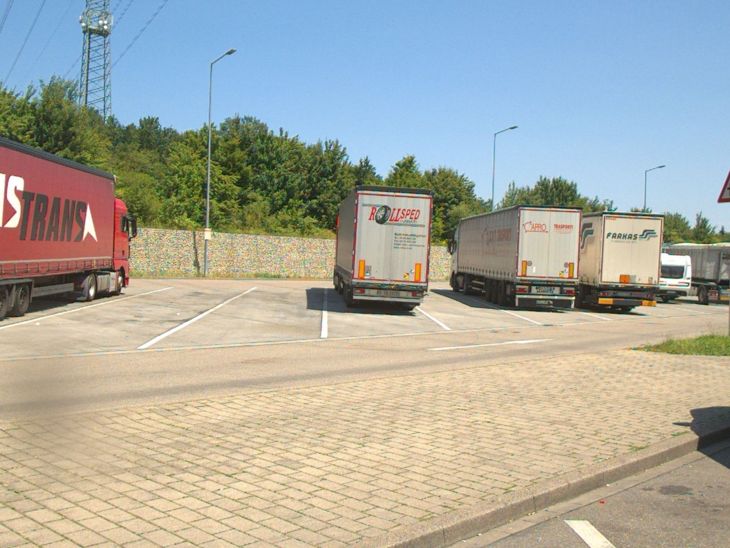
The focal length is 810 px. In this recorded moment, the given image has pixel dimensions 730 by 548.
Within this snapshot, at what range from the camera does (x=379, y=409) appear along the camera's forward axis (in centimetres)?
820

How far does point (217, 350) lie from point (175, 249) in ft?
107

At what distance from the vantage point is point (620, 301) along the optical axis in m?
33.5

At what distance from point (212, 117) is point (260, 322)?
28305mm

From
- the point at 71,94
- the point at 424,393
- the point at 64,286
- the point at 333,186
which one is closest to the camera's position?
the point at 424,393

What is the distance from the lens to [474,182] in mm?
74211

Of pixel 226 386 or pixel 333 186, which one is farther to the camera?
pixel 333 186

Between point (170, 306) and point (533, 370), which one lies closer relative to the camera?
point (533, 370)

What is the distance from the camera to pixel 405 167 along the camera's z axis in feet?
231

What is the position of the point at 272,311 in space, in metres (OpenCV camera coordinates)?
(-2.90, 1.14, 25.37)

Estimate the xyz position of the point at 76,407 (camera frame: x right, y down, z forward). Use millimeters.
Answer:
(-3049, 1349, 8482)

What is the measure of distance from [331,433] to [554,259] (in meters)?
26.6

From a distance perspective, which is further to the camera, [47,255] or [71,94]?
[71,94]

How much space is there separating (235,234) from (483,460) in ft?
148

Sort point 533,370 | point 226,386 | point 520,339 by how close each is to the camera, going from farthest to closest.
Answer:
point 520,339, point 533,370, point 226,386

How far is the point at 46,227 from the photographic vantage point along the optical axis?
2123 cm

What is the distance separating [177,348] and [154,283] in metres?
23.9

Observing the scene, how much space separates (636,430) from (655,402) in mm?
1767

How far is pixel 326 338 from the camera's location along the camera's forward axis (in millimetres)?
19022

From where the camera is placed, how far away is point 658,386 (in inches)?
420

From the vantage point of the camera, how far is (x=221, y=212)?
51.6 m

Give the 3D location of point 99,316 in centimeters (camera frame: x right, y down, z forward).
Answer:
(-690, 107, 2092)

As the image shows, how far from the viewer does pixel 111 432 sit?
22.2 feet
